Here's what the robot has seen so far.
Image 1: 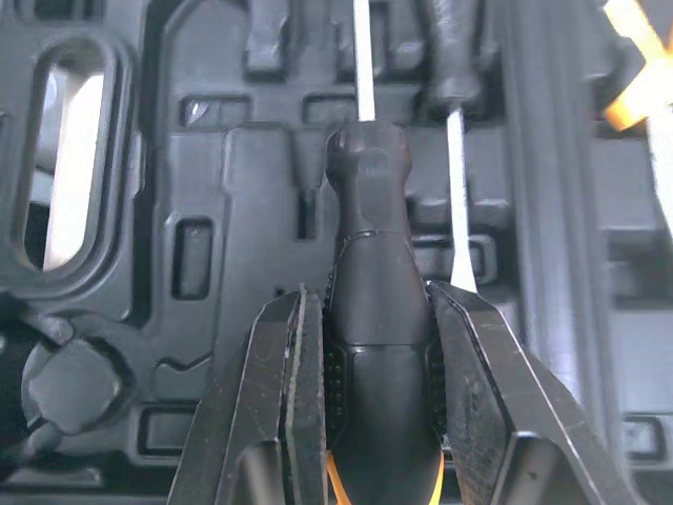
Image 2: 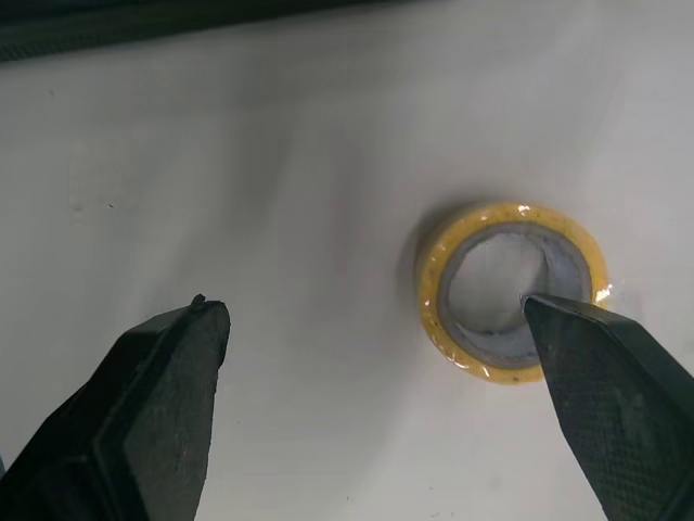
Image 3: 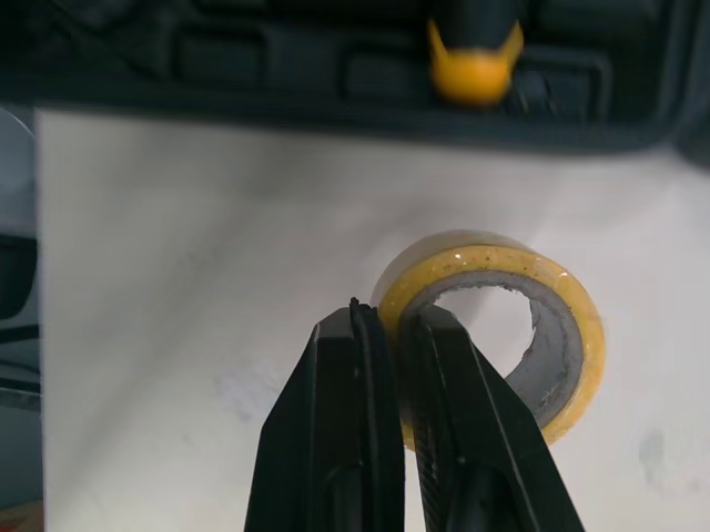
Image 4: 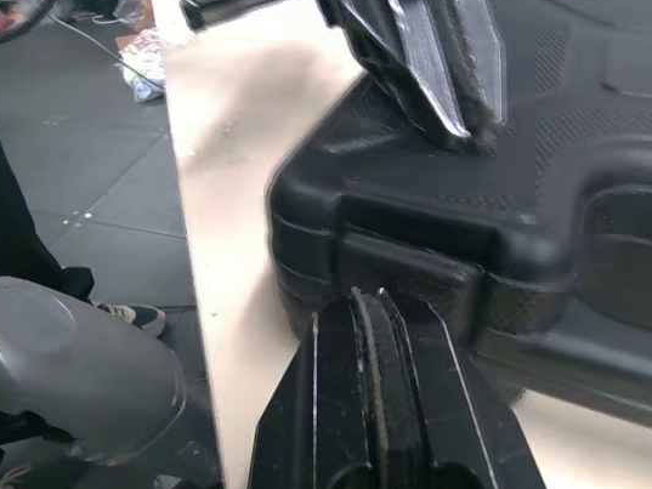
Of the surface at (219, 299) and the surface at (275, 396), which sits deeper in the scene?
the surface at (219, 299)
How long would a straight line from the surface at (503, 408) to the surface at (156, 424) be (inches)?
14.6 inches
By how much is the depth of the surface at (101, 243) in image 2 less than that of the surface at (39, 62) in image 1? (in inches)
1.3 inches
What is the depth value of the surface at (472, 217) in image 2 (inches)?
3.9 inches
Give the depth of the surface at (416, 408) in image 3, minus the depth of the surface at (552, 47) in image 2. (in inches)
-0.9 inches
